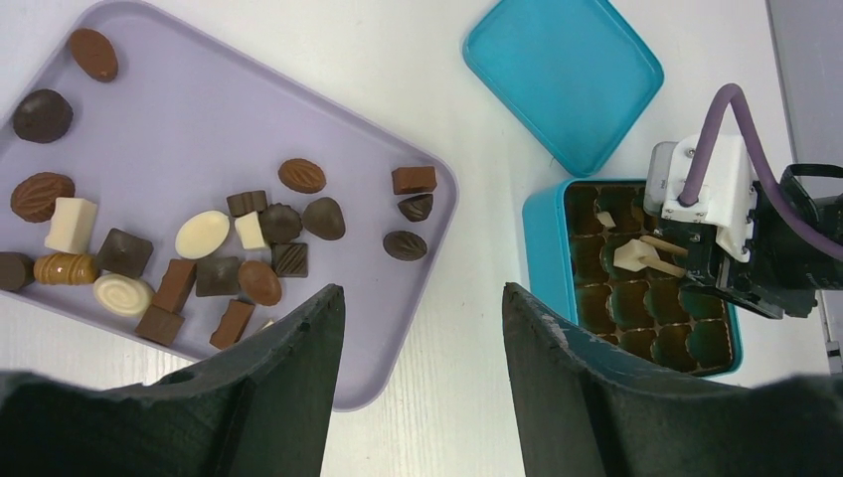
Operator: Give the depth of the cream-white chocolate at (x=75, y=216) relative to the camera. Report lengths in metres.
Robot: It's roughly 0.274 m from the lens.
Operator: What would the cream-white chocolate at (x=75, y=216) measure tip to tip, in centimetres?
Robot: About 3.5 cm, I think.
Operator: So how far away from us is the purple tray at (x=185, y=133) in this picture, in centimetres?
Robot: It's roughly 31.8 cm from the lens.
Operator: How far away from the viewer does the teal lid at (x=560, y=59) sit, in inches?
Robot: I'd say 17.5 in.
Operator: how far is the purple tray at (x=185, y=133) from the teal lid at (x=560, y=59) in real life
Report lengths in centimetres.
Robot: Roughly 35.9 cm.
